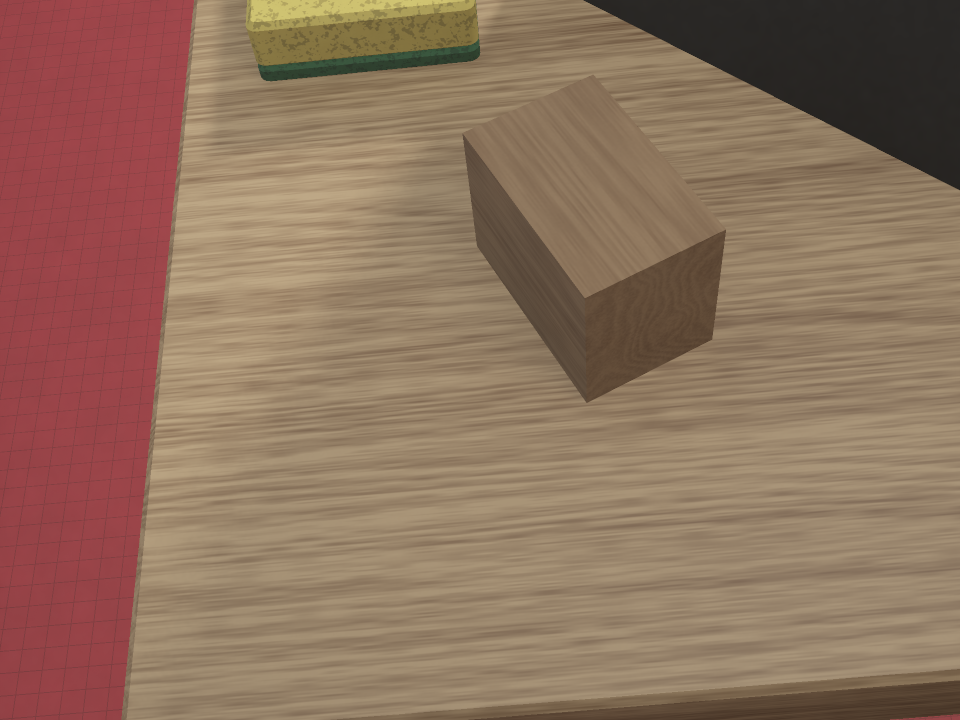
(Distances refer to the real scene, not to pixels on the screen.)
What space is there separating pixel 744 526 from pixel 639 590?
3.2cm

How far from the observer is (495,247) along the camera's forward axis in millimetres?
361

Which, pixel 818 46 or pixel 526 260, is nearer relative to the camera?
pixel 526 260

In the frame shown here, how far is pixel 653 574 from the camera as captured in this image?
318mm

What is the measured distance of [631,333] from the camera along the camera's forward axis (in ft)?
1.083

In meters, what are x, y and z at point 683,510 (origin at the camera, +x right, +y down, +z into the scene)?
(0.052, 0.038, 0.327)

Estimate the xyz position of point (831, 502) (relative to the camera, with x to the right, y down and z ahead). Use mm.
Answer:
(89, 36, 325)

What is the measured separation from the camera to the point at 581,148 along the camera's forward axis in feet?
1.093

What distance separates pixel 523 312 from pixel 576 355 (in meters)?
0.034

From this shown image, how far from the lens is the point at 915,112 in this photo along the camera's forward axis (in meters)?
0.367

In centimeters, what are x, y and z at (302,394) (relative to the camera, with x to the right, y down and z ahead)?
(-4.9, 1.0, 35.5)

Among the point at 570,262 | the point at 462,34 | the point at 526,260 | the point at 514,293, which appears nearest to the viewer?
the point at 570,262

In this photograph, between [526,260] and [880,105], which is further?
[880,105]

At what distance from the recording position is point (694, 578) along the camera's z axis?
316mm

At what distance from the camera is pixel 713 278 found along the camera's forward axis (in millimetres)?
330

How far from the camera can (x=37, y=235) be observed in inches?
52.57

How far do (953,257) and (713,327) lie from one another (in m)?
0.074

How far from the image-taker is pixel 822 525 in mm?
321

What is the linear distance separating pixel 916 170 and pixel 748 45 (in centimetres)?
6.3

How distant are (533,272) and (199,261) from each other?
0.357 feet

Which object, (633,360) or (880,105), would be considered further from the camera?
(880,105)

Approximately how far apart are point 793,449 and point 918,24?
11.9 cm

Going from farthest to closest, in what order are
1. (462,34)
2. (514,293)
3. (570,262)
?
(462,34) → (514,293) → (570,262)
